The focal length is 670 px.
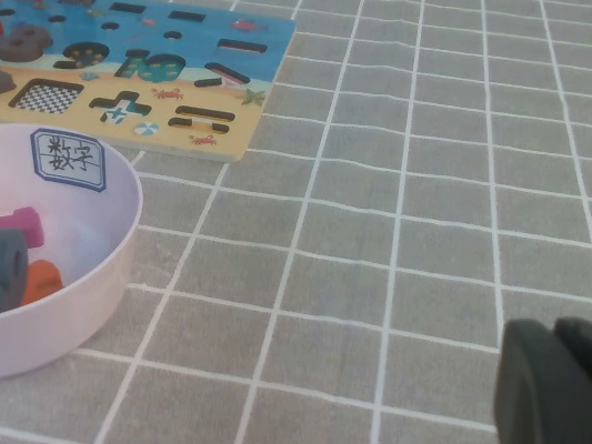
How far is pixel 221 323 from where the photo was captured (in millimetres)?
281

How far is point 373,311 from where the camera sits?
290 millimetres

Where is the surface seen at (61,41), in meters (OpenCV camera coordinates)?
(-0.156, -0.120, 0.452)

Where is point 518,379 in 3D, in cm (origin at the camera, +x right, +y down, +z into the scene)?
(3.5, 2.5, 10.5)

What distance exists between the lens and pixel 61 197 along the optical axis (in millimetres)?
313

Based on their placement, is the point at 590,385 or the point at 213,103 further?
the point at 213,103

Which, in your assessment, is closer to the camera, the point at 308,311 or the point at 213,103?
the point at 308,311

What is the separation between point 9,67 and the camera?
0.42 meters

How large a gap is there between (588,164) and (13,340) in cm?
31.0

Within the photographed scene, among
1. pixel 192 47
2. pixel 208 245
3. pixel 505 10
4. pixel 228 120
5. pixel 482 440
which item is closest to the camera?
pixel 482 440

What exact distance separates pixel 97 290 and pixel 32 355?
1.30 inches

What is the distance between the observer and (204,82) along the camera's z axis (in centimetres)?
42.4

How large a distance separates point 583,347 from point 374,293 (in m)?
0.20

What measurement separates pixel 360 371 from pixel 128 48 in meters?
0.29

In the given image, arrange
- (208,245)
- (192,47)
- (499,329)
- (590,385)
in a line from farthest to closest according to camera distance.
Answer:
(192,47)
(208,245)
(499,329)
(590,385)

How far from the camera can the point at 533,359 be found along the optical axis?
0.10m

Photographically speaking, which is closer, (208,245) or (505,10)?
(208,245)

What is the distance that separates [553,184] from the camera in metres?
0.37

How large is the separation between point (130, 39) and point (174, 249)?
20.8cm

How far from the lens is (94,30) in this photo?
46.7 cm

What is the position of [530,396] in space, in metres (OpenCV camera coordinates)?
(0.034, 0.025, 0.096)

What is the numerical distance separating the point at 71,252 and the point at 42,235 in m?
0.02

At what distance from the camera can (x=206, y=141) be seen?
1.237ft
